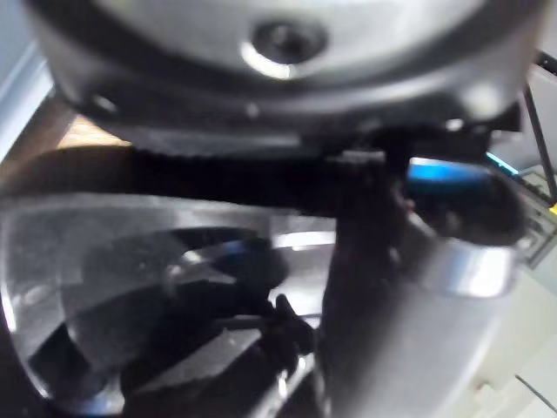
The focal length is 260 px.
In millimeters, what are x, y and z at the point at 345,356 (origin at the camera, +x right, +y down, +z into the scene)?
(14, 34, 66)

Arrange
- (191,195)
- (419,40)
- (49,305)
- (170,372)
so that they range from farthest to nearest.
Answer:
(170,372) → (49,305) → (191,195) → (419,40)

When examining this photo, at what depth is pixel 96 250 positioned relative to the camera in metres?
0.086

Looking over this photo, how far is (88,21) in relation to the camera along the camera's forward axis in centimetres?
4.0

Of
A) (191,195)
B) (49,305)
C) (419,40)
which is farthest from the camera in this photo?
(49,305)

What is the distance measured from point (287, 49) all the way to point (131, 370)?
140 mm

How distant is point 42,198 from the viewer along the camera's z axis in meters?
0.064

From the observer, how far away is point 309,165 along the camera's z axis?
6.4 cm

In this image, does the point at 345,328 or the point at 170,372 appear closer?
the point at 345,328

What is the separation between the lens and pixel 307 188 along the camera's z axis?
6.8 centimetres

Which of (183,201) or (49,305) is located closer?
(183,201)

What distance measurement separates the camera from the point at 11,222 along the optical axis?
68 mm

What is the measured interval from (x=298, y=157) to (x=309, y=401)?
0.286 ft

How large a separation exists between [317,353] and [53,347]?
0.100 m

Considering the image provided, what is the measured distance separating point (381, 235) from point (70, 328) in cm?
11.9

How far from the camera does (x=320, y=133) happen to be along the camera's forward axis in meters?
0.053

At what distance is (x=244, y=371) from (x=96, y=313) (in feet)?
0.204

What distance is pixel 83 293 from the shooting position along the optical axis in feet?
0.310

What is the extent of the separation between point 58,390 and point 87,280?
0.048 m

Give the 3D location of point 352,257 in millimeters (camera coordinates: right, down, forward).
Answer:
(15, 8, 63)

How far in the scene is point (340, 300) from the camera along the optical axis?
0.067 metres

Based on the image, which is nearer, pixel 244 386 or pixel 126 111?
pixel 126 111

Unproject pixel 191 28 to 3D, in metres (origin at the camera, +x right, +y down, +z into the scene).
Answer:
(-0.016, -0.031, 0.041)
